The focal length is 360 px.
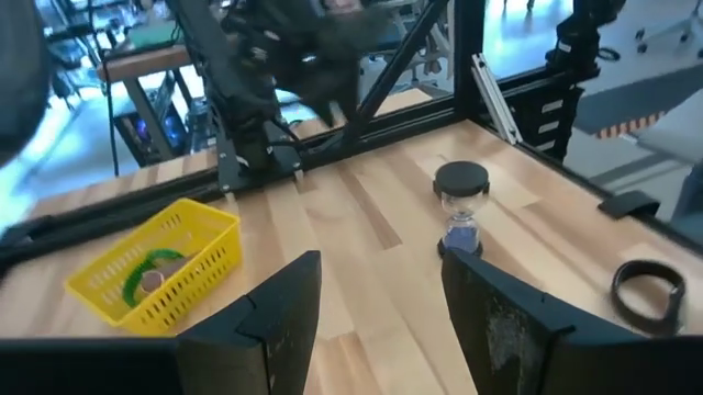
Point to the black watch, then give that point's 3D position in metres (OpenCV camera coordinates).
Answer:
(648, 295), at (0.257, 0.083, 0.306)

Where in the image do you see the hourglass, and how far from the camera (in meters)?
(461, 209), 0.331 meters

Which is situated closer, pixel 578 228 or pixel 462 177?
pixel 462 177

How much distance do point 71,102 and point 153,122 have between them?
2.924 meters

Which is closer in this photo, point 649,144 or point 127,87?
point 649,144

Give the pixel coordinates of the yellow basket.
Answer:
[159, 263]

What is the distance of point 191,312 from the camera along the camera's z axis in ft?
1.219

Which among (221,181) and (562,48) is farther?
(562,48)

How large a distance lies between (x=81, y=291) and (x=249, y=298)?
39.5cm

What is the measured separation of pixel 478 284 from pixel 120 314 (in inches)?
16.59

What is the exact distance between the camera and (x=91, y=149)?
295.0 cm

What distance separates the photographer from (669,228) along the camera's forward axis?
360 mm

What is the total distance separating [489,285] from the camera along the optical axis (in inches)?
3.08

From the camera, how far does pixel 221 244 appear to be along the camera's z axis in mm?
379

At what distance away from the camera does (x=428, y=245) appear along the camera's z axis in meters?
0.396

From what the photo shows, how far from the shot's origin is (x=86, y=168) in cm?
267.6

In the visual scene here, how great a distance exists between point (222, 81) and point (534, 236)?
0.408 meters

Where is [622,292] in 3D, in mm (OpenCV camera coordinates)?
(239, 81, 312)

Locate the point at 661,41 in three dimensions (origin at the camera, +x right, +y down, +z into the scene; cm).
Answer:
(250.5, -130.0, 286.2)

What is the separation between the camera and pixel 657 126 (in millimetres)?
619
